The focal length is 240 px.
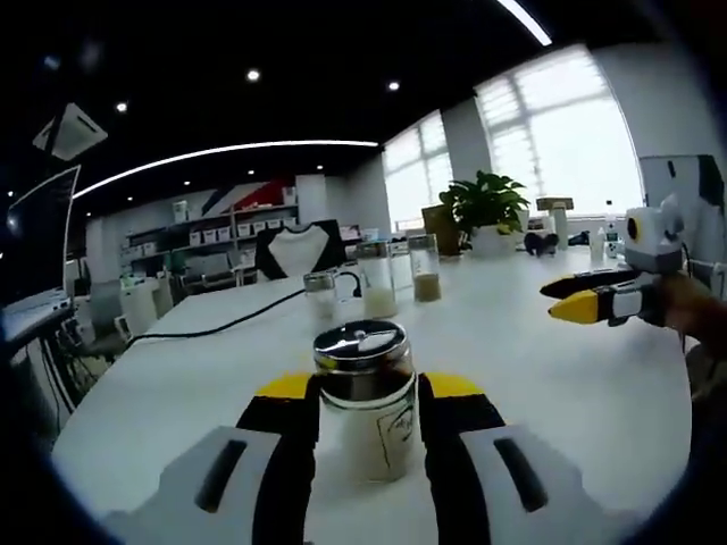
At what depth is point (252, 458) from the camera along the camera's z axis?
4.3 centimetres

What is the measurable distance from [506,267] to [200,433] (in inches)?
30.78

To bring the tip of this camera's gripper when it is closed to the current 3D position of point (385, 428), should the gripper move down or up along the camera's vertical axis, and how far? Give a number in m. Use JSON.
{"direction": "down", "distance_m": 0.019}

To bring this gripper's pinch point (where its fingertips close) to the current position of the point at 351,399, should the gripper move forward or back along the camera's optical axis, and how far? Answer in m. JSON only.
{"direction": "back", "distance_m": 0.037}

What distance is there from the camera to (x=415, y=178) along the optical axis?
3627 mm

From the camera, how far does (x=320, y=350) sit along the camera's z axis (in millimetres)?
98

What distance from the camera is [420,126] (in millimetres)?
3214

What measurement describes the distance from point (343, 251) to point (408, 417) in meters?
1.110

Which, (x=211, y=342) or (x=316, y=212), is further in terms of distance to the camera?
(x=316, y=212)

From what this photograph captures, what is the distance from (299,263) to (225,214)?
417.9cm

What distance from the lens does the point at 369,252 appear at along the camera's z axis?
0.361 m

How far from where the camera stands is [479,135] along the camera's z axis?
232.5 cm

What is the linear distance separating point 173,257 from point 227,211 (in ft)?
6.281

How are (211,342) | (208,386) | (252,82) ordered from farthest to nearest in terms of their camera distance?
(252,82)
(211,342)
(208,386)

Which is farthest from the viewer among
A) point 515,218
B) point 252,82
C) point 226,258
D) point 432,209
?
point 226,258

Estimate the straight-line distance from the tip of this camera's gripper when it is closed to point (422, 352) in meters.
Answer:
0.149

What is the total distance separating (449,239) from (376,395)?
1.068m

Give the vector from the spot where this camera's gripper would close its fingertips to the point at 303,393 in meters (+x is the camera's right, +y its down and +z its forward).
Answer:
(-0.025, 0.000, -0.039)

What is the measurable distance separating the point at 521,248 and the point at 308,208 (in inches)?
184.93

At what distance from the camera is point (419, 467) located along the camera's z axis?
103mm

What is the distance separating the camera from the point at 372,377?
3.39 inches

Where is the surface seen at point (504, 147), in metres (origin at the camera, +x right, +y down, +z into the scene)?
(1.506, -1.391, 2.123)

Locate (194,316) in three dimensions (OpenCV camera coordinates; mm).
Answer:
(-452, 117, 482)

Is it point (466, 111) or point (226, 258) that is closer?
point (466, 111)

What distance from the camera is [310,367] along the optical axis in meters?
0.244

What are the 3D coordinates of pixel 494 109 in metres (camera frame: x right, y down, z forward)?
(1.447, -1.886, 2.051)
